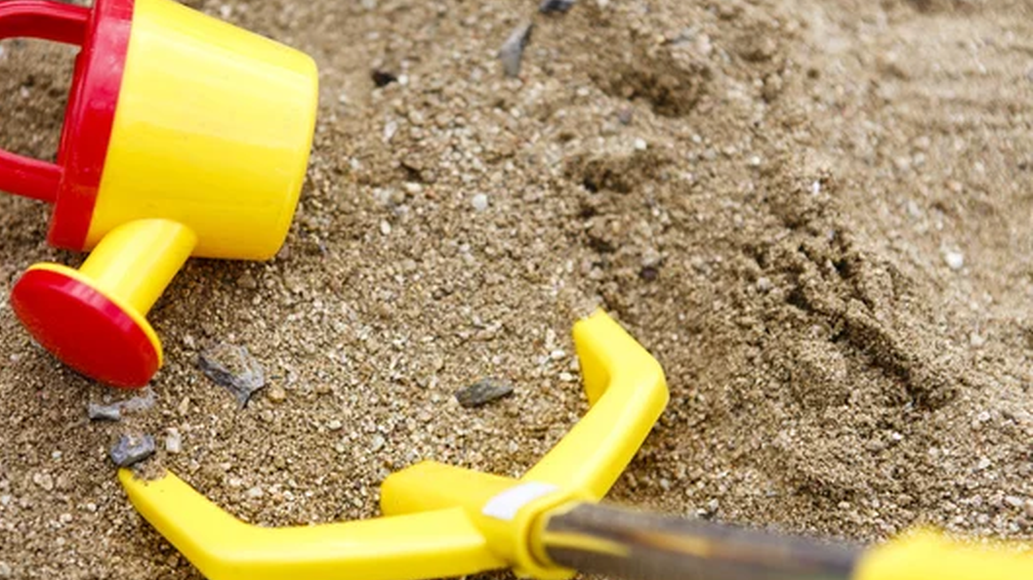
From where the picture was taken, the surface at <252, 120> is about 74.9 cm away.
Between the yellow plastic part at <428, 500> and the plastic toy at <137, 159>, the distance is 16.7 cm.
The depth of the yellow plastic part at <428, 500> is 73.0 cm.
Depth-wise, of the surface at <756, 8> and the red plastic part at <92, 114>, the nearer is the red plastic part at <92, 114>.
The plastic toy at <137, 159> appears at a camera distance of 73.2 cm.
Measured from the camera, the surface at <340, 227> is 81.8 cm away.
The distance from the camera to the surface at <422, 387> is 79.5 cm.
